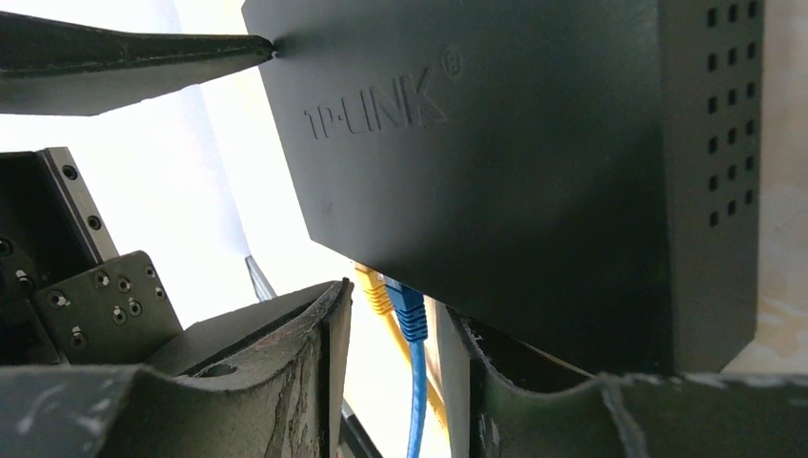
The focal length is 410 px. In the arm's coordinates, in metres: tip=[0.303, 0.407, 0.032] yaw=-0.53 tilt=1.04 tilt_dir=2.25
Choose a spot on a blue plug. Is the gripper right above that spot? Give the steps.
Blue plug: at (409, 310)
Where the gripper would land: (393, 288)
Offset right in the picture ≈ 0.007 m
Offset up in the picture ≈ -0.005 m
Picture right, in the arm's axes = (cos(yaw), sin(yaw)) = (cos(-0.53), sin(-0.53)) = (0.863, -0.506)
Picture up, in the arm's axes = (-sin(yaw), cos(yaw)) = (0.506, 0.863)
Move = offset right × picture right + offset up × picture up = 0.007 × (0.863, -0.506) + (-0.005) × (0.506, 0.863) = (0.004, -0.008) m
Target = tip + move = (0.303, 0.407) + (0.004, -0.008) = (0.307, 0.399) m
Length of the move = √(0.004² + (-0.008)²) = 0.009 m
Lined up (within 0.02 m)? 0.009 < 0.02, so yes
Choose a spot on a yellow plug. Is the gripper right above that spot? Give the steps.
Yellow plug: at (373, 286)
Where the gripper would land: (393, 288)
Offset right in the picture ≈ -0.019 m
Offset up in the picture ≈ -0.013 m
Picture right, in the arm's axes = (cos(yaw), sin(yaw)) = (cos(-0.53), sin(-0.53)) = (0.863, -0.506)
Picture up, in the arm's axes = (-sin(yaw), cos(yaw)) = (0.506, 0.863)
Move = offset right × picture right + offset up × picture up = -0.019 × (0.863, -0.506) + (-0.013) × (0.506, 0.863) = (-0.023, -0.002) m
Target = tip + move = (0.303, 0.407) + (-0.023, -0.002) = (0.280, 0.405) m
Length of the move = √((-0.023)² + (-0.002)²) = 0.023 m
Lined up (within 0.02 m)? 0.023 ≥ 0.02, so no
